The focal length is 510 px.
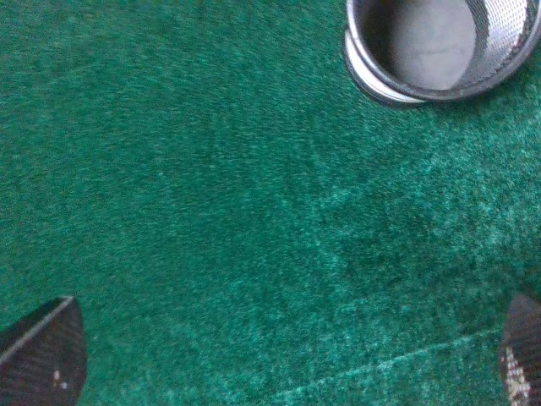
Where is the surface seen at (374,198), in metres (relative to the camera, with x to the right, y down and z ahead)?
(0.070, -0.001, 0.341)

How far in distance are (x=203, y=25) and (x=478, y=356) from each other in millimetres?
285

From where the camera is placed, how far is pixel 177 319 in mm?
360

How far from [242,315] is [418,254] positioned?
12.7 centimetres

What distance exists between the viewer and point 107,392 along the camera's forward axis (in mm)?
370

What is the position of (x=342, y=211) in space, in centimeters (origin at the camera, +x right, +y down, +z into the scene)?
(4.9, 0.7, 34.3)

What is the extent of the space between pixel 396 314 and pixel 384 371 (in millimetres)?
41

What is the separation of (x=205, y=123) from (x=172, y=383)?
0.18 m

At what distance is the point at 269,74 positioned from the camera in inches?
13.32

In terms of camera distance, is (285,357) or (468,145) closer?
(468,145)

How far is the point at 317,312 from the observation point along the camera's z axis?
0.35 m

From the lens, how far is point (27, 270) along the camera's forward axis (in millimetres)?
365

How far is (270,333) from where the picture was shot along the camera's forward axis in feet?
1.17

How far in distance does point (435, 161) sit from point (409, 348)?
127 mm

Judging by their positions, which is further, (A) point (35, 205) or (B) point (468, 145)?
(A) point (35, 205)

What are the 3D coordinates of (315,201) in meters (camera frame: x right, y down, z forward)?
(0.031, 0.001, 0.344)

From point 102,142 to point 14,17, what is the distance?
10.2 cm

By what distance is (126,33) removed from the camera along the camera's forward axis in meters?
0.34

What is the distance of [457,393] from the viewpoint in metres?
0.35

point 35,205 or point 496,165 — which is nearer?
point 496,165

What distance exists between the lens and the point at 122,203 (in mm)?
355
